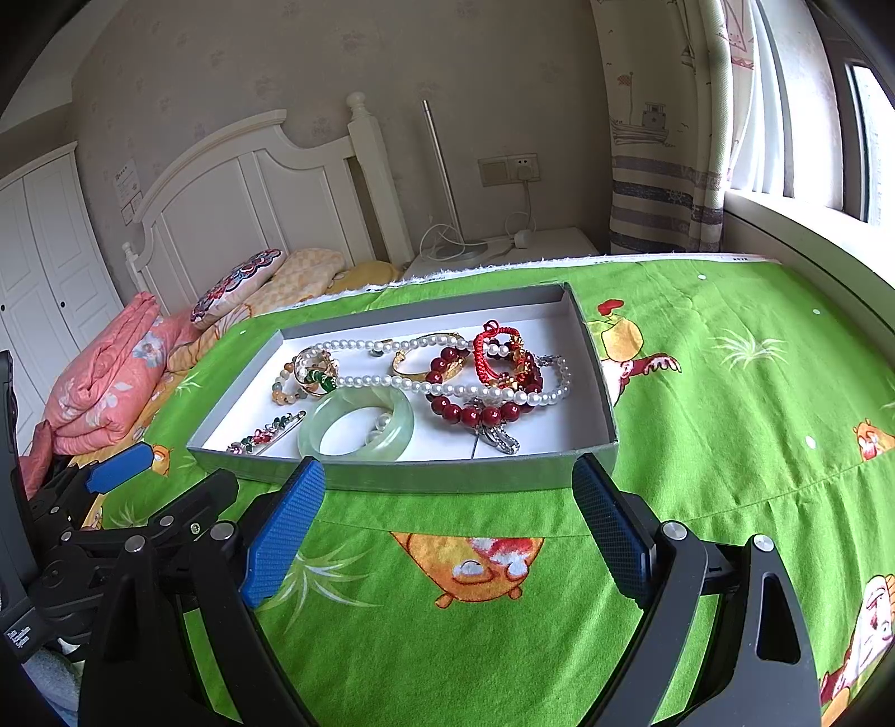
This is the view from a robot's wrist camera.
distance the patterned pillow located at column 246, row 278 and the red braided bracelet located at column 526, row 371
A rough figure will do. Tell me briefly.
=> Roughly 93 centimetres.
